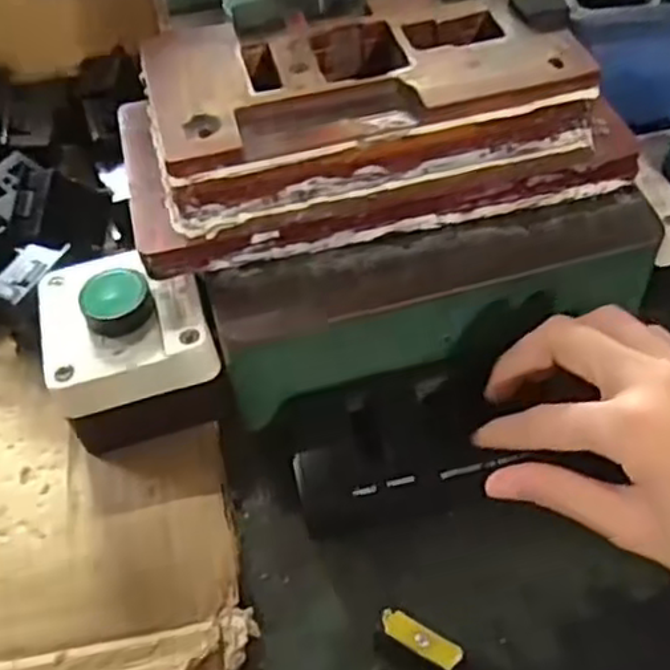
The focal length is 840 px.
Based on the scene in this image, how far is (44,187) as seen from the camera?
40.2cm

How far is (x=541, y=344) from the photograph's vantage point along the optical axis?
0.318 m

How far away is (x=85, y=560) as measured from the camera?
33.9 cm

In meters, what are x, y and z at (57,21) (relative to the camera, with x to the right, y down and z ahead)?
(-0.158, -0.178, 0.477)

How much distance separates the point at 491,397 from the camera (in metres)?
0.344

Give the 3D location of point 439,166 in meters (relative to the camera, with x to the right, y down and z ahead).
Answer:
(0.044, -0.070, 0.349)

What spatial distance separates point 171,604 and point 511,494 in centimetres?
13.9

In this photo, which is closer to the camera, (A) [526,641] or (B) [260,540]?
(A) [526,641]

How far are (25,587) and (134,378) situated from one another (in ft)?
0.300

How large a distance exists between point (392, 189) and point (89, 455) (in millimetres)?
175

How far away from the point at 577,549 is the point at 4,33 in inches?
16.16

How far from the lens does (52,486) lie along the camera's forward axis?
1.185 feet

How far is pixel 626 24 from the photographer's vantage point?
0.403m

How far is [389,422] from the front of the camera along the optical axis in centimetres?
35.2

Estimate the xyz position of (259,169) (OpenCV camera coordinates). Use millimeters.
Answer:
(-29, -65, 327)

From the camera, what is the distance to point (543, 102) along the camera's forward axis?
33.7cm

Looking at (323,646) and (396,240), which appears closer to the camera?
(323,646)

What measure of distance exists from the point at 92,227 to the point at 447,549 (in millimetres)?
225

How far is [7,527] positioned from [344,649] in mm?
148

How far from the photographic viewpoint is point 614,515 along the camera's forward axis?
0.295 meters
